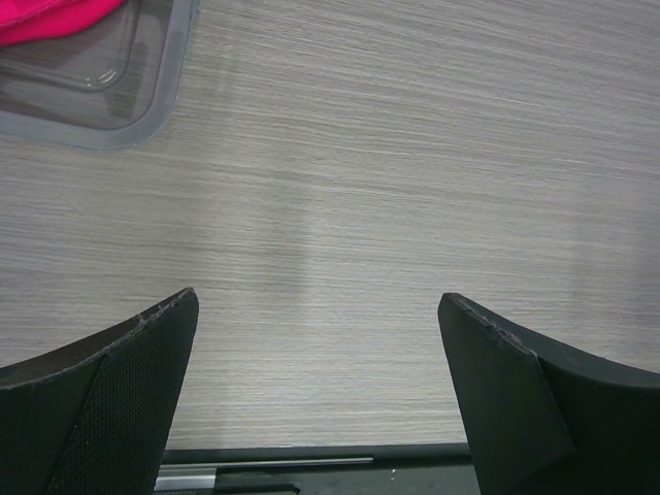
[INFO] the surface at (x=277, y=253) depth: 34 cm
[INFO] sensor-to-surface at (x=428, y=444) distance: 37 cm
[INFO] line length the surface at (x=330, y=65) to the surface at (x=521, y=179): 21 cm
